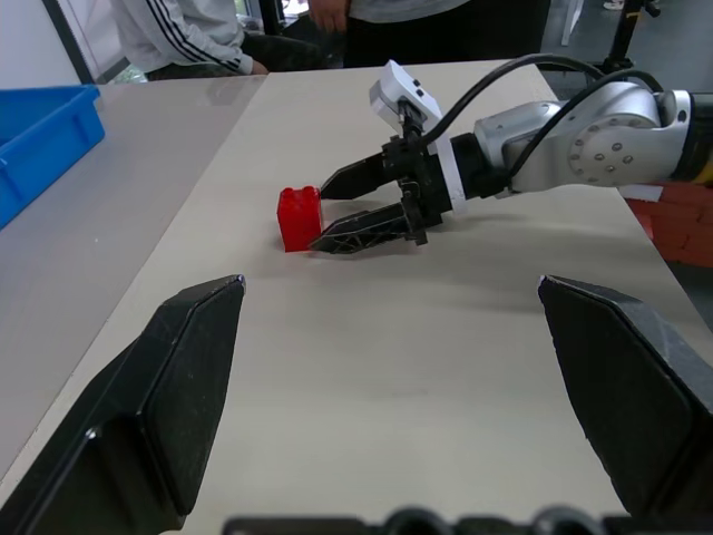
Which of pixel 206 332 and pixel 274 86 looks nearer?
pixel 206 332

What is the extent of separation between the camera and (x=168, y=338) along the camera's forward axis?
0.227 ft

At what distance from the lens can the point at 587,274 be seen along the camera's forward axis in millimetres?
292

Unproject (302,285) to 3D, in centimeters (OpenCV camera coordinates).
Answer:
(-3.9, 1.2, 31.9)

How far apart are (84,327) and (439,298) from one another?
0.828 ft

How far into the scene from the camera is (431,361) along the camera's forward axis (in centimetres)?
25.9

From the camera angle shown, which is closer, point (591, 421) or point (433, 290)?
point (591, 421)

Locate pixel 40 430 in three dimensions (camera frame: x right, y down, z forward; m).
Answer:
(-0.184, 0.094, 0.251)

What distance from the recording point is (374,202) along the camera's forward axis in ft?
1.279

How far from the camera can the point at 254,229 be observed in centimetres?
37.9

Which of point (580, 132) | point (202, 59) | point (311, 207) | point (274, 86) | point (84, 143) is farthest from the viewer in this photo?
point (202, 59)

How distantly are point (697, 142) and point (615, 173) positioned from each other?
0.045 m

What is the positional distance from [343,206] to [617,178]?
21.1cm

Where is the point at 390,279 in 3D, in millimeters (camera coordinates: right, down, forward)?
(24, 7, 313)

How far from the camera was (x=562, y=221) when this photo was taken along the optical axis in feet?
1.102

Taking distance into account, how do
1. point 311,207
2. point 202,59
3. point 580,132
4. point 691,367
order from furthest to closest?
point 202,59 > point 311,207 > point 580,132 > point 691,367

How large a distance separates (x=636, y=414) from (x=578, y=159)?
0.821 feet

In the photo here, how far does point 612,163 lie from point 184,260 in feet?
1.049

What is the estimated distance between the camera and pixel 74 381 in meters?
0.276

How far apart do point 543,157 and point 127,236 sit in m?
0.349

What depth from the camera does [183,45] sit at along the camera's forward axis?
92.1 centimetres

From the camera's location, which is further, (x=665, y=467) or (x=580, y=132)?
(x=580, y=132)

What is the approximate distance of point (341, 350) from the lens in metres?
0.271
